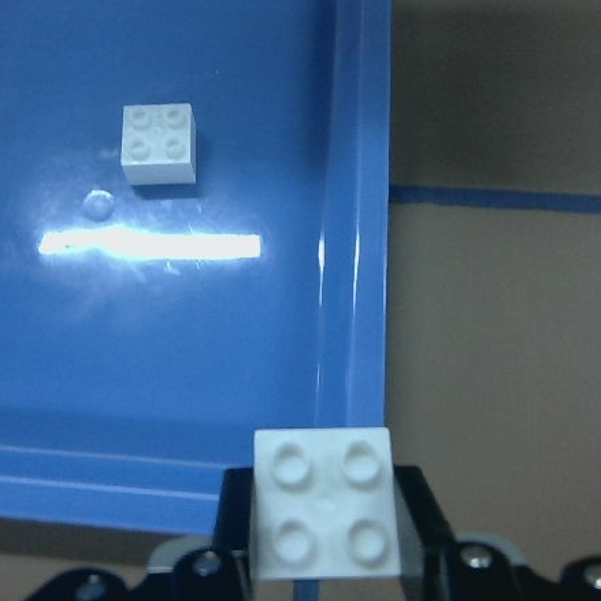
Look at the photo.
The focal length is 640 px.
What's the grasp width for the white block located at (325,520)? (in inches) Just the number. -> 1.2
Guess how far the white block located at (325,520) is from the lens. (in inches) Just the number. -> 5.5
